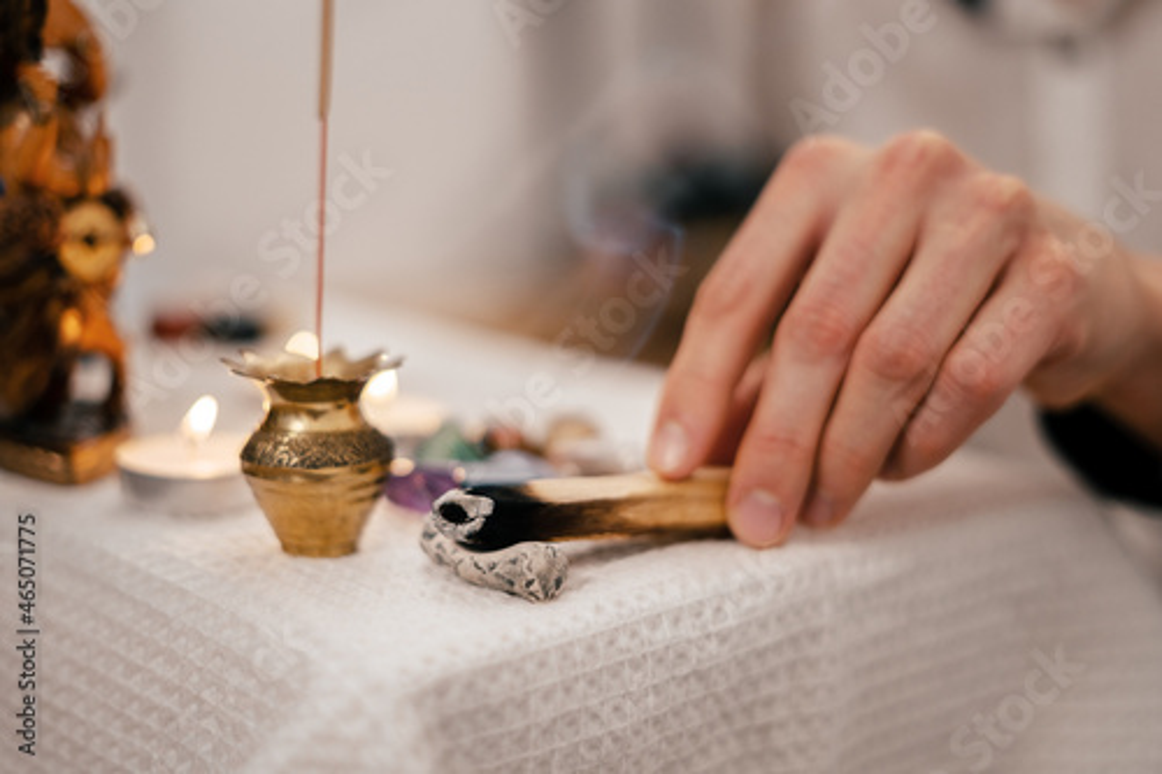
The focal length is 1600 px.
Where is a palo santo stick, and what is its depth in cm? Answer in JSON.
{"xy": [582, 510], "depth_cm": 41.6}
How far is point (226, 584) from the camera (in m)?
0.40
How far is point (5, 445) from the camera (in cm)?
48.0
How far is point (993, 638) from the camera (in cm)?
47.4
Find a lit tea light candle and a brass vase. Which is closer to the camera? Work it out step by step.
Lit tea light candle: pixel (187, 466), depth ≈ 45.2 cm
Brass vase: pixel (314, 449), depth ≈ 40.0 cm
Compare the depths: 40.0 < 45.2
Closer to the camera: brass vase
